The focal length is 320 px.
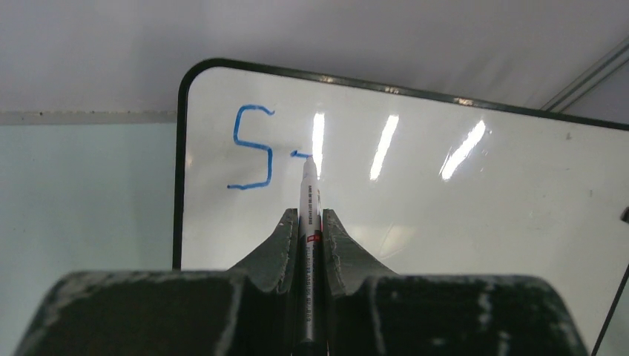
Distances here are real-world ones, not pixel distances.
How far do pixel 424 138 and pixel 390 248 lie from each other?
0.089 m

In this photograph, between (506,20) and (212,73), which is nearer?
(212,73)

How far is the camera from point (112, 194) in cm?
37.0

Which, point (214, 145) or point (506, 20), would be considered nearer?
point (214, 145)

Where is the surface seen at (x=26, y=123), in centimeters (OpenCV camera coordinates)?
(-35.7, -6.7, 38.9)

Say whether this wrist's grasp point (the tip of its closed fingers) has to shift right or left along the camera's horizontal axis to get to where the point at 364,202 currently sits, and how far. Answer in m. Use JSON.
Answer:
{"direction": "right", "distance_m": 0.038}

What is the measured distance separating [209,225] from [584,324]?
0.361 m

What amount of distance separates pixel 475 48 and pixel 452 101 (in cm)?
35.7

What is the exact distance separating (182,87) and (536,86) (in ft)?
2.362

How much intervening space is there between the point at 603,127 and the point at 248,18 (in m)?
0.366

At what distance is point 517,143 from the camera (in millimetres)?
250

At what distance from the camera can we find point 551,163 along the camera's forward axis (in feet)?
0.851

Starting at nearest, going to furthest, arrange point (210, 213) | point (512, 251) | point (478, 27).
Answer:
1. point (210, 213)
2. point (512, 251)
3. point (478, 27)

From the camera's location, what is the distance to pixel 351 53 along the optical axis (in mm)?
456

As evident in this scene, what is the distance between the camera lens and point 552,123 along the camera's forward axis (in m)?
0.252

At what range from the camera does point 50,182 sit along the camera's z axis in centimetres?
35.8

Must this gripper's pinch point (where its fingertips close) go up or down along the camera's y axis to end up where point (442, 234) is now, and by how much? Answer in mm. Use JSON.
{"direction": "down", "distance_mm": 27}

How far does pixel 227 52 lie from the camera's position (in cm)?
40.4

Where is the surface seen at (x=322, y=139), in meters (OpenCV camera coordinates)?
(0.004, -0.027, 0.225)

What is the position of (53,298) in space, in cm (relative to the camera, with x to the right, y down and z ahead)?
(-2.9, 1.3, 3.5)

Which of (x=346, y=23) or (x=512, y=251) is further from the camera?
(x=346, y=23)

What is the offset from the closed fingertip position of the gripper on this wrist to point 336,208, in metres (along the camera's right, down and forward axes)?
(0.016, 0.004, 0.089)

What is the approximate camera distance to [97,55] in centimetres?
36.3

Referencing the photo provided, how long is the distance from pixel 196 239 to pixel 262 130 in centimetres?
9.2

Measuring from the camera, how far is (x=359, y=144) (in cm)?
23.0

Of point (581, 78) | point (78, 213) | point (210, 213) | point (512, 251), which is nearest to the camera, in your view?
point (210, 213)

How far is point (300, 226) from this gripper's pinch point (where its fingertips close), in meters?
0.028
